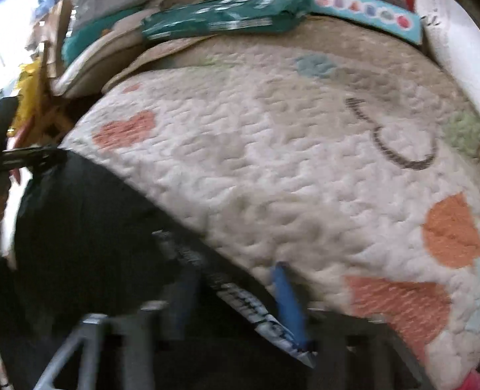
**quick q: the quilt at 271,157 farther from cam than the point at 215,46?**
Nope

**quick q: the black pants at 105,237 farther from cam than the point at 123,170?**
Nope

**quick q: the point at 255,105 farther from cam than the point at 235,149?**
Yep

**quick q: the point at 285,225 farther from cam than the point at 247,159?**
Nope

